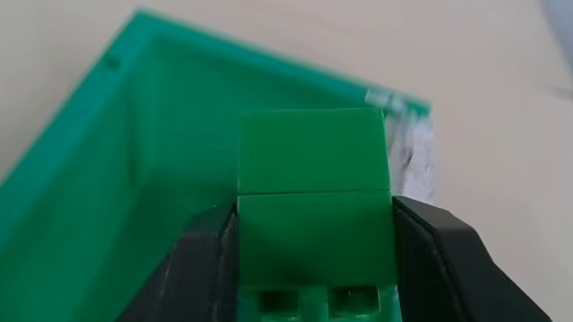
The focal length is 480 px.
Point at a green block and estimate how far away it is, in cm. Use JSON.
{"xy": [331, 149], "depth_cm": 9.8}
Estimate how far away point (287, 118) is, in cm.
10.1
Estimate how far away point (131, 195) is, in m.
0.19
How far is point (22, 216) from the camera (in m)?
0.12
